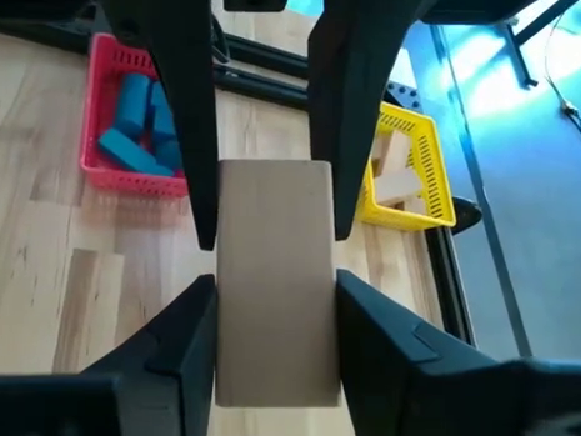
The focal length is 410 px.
the plain tan wooden block located at (276, 339) measured width ... 29 mm
the yellow bin z distance from camera ... 509 mm
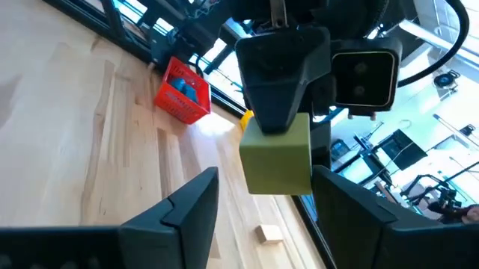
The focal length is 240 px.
the light green cube z distance from camera ... 109 mm
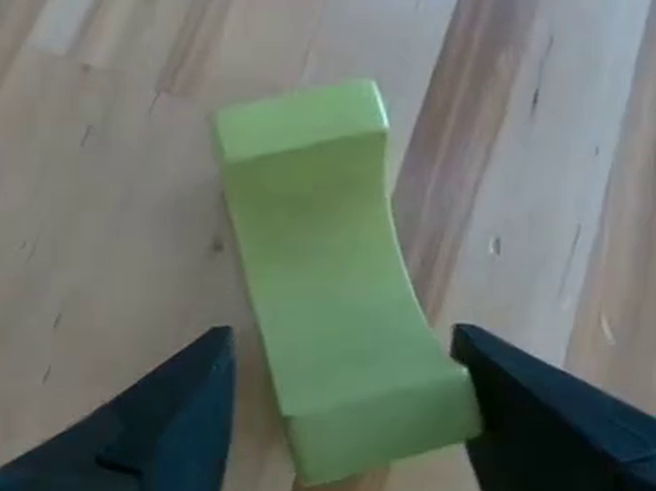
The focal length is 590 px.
the green block z distance from camera ... 89 mm
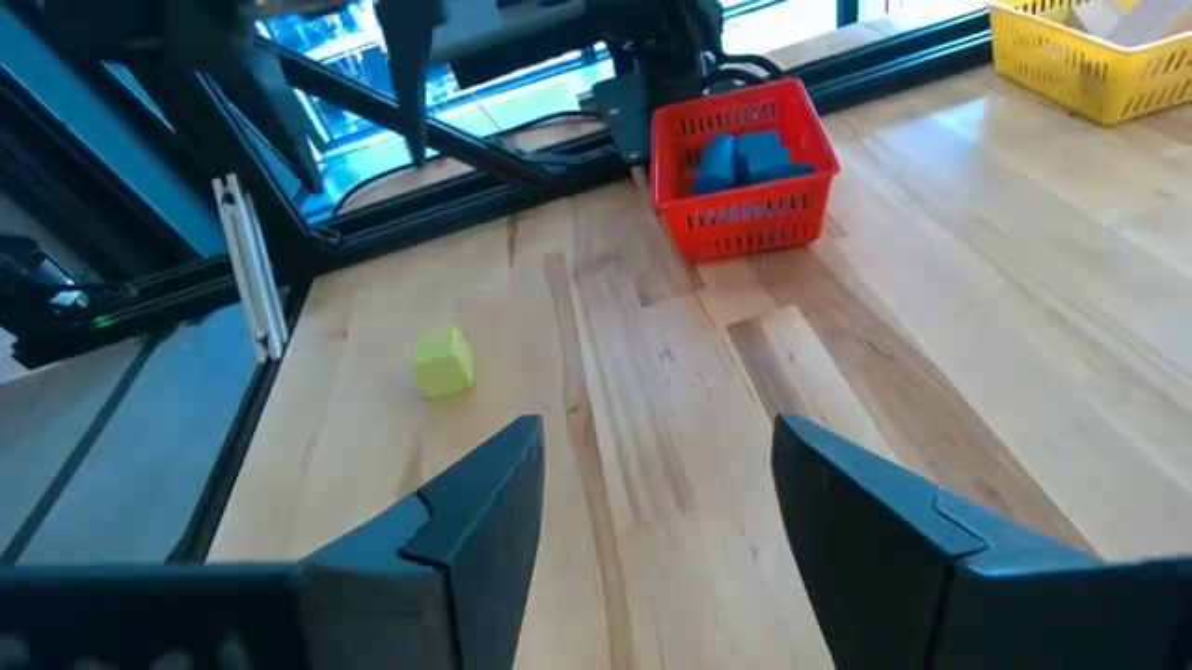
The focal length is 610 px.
the yellow bin z distance from camera ... 387 mm
